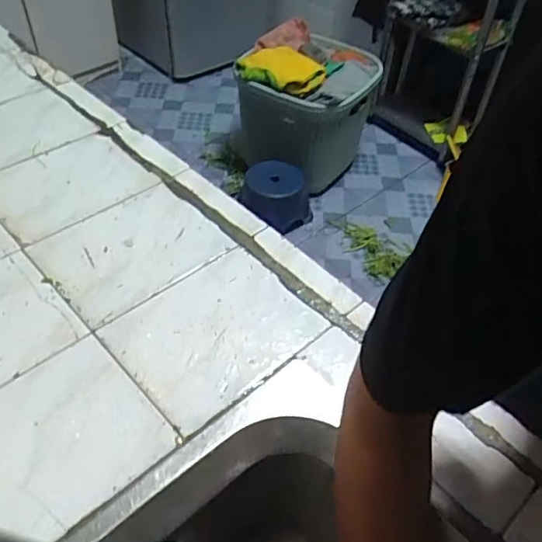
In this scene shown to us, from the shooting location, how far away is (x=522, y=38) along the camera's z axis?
1694mm

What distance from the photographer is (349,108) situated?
1.58 m

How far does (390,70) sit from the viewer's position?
1935 mm

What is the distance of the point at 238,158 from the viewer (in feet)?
5.78

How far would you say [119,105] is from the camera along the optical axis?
2.02 meters

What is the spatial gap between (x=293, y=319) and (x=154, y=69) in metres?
1.95

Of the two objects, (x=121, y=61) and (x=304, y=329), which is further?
(x=121, y=61)

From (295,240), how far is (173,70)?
112.8 cm

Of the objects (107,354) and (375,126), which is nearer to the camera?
(107,354)

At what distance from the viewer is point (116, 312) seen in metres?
0.54

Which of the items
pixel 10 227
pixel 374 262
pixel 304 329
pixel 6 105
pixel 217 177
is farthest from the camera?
pixel 217 177

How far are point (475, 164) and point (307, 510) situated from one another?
5.015 ft

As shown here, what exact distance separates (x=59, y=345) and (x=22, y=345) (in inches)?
1.33

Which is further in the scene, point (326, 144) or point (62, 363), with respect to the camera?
point (326, 144)

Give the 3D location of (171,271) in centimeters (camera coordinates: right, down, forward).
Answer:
(-10.8, 0.0, 57.8)

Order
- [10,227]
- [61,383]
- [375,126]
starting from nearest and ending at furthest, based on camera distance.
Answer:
[61,383], [10,227], [375,126]

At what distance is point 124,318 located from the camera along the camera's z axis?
0.53 metres

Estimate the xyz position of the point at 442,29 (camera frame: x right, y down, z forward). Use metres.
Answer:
(0.545, -0.769, 1.708)

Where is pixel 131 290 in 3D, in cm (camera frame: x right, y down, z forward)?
(-14.5, 2.1, 55.4)

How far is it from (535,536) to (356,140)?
5.215ft

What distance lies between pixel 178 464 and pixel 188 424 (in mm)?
37

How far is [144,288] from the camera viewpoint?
559 millimetres

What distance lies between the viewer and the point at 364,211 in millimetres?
1727
